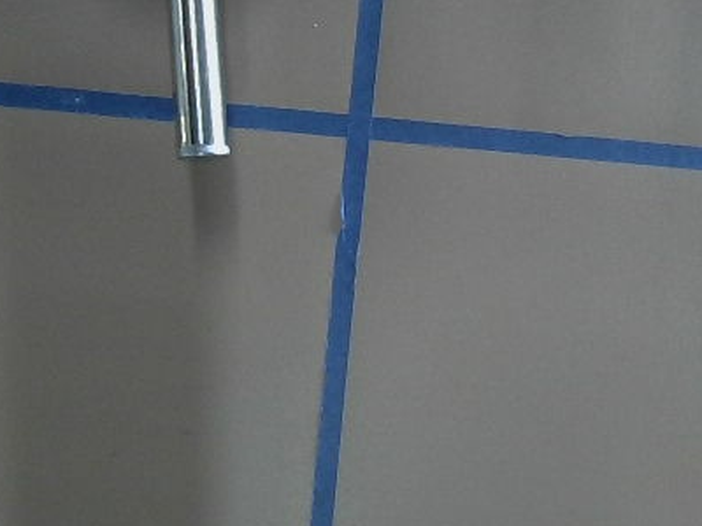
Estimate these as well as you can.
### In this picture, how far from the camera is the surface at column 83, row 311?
35.0 cm.

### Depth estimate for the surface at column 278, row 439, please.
35.9 cm.

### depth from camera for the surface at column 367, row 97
34.1 cm.

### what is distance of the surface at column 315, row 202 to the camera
34.6 cm.

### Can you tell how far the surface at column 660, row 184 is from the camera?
34.8 cm.

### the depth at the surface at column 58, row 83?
33.7 cm.

